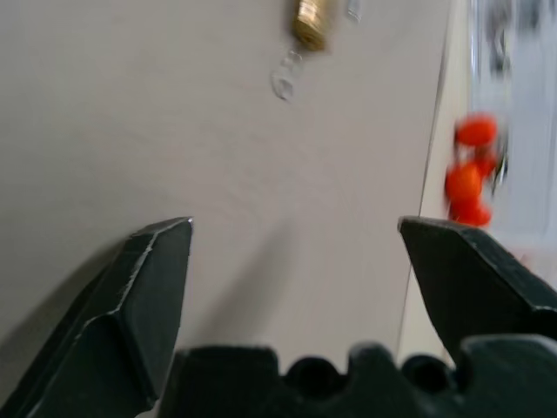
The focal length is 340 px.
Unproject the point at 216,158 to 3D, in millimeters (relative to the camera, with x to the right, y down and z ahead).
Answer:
(-21, -18, 120)

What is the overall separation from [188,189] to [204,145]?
0.64 inches

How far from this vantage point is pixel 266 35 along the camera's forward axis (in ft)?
0.460

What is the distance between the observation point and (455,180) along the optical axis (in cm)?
37.7

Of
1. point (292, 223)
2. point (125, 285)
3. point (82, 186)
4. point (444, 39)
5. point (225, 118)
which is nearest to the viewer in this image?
point (125, 285)

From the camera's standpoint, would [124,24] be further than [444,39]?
No

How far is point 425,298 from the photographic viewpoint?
9.2 centimetres

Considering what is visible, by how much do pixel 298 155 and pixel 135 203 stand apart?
8.3cm

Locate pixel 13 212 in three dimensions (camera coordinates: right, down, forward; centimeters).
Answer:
(-5.9, 0.1, 7.6)

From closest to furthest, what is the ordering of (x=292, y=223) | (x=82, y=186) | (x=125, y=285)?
(x=125, y=285)
(x=82, y=186)
(x=292, y=223)

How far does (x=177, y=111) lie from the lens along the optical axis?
10.7 centimetres

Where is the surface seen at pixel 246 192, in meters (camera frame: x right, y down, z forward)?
(-0.011, -0.006, 0.133)

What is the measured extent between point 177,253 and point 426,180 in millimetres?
286

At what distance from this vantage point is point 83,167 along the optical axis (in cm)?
8.6

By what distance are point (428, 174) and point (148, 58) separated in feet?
0.944

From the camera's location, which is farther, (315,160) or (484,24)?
(484,24)

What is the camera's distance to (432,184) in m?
0.334

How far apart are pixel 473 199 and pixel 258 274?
32.3cm

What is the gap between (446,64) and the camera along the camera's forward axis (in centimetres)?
38.8

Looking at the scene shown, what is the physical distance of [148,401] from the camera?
65 millimetres

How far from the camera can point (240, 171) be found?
0.426 feet

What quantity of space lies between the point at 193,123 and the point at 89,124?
3.3 centimetres

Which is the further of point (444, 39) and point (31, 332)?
point (444, 39)
